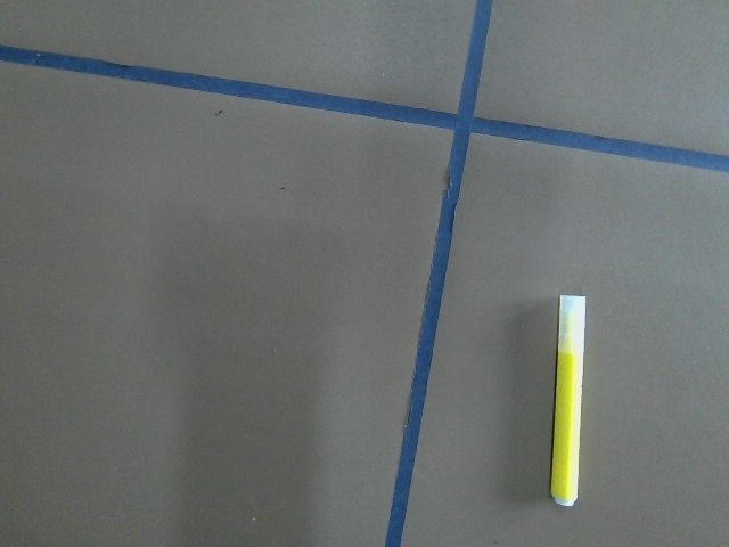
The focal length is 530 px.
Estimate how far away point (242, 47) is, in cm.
34.6
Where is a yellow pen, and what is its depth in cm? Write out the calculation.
Location: (571, 344)
Opposite edges: (563, 505), (573, 295)
Size in the image = sqrt((573 - 563)^2 + (505 - 295)^2) = 210 px
True size ≈ 13.5 cm
Depth = focal length * true size / size in the image = 530 * 13.5 / 210 = 34.1 cm
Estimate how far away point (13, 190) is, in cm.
35.1
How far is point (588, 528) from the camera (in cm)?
34.5
